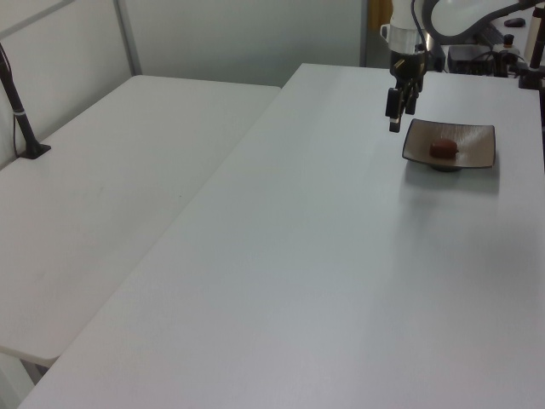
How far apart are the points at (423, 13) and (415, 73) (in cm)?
16.1
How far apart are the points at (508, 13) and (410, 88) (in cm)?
26.5
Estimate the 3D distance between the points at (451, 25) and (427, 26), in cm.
4.5
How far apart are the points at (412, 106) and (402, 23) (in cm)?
22.6
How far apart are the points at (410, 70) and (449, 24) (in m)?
0.177
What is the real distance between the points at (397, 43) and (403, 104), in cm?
12.9
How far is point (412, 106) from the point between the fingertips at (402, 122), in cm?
4.9
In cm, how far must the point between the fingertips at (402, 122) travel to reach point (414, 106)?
4.9
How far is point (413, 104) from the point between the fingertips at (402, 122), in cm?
5.1
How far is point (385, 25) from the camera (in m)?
1.074
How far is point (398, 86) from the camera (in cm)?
107.2
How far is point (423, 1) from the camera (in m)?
0.956
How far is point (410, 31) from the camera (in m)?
0.990
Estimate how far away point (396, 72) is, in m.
1.058
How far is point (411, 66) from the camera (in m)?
1.037
